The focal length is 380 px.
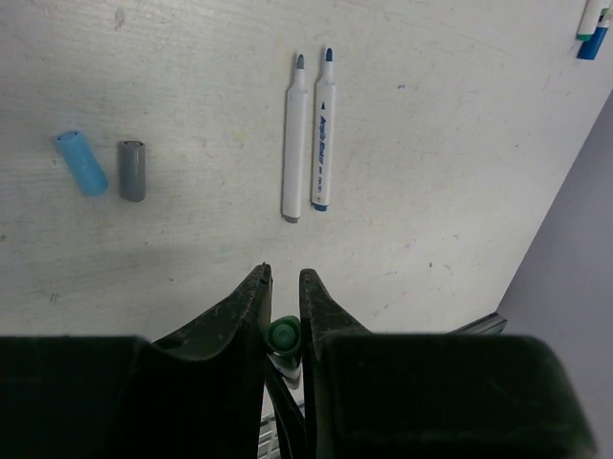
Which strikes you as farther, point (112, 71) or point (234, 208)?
point (234, 208)

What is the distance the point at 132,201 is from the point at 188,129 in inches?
1.96

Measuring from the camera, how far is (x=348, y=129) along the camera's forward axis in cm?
27.6

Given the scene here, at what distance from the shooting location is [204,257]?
10.07 inches

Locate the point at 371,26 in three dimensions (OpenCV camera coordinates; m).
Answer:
(0.042, -0.132, 0.245)

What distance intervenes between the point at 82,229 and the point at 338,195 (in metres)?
0.180

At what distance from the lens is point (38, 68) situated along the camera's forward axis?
0.520 ft

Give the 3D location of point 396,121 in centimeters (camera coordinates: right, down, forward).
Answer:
(7.1, -8.6, 30.0)

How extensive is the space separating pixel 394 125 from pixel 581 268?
0.508 metres

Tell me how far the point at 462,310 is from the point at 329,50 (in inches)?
18.96

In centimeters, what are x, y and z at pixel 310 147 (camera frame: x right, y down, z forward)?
(0.2, -5.6, 25.6)

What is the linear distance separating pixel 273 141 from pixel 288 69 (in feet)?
0.145

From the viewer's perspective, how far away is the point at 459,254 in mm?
479

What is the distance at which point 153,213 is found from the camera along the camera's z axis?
219 millimetres

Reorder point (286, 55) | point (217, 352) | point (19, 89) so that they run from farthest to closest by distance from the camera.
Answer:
1. point (286, 55)
2. point (19, 89)
3. point (217, 352)

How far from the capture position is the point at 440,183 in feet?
1.242

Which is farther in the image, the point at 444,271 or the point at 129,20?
the point at 444,271

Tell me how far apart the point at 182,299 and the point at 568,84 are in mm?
475

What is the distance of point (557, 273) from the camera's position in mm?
638

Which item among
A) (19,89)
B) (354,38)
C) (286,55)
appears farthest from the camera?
(354,38)

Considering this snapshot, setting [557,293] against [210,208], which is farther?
[557,293]

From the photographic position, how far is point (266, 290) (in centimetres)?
12.0

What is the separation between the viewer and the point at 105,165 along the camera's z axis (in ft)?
0.627
